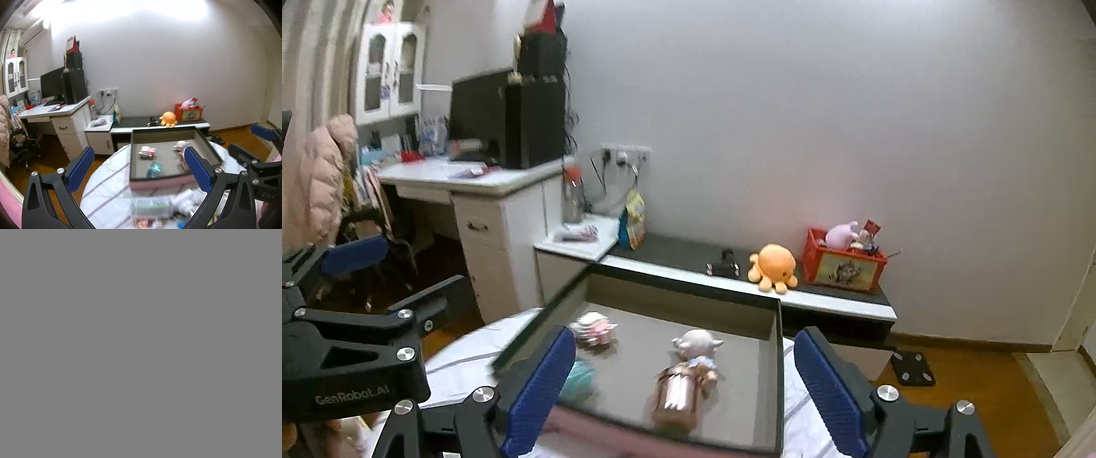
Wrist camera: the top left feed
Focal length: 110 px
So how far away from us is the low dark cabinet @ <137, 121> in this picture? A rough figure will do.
52 inches
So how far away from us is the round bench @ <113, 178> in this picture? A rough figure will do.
11 inches
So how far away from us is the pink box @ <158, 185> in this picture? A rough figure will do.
9 inches
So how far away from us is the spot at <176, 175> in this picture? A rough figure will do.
9 inches
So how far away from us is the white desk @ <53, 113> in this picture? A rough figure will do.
33 inches
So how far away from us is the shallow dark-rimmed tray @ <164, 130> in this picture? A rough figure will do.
17 inches
